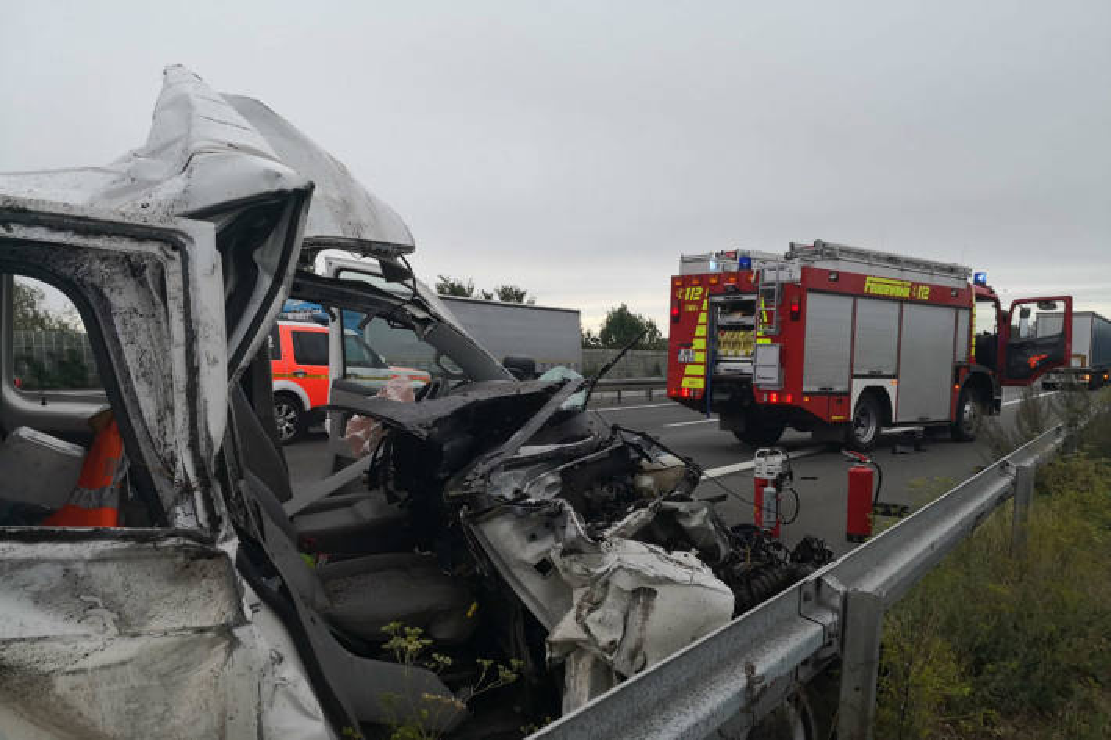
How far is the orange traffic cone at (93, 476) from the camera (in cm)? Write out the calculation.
Endpoints: (102, 410), (90, 527)
True size ≈ 35.4 cm
Size in pixels = √((102 − 90)² + (527 − 410)²) = 118 px
Focal length ≈ 700 px
Distance = focal length × true size ÷ size in pixels = 700 × 35.4 ÷ 118 = 210.0 cm
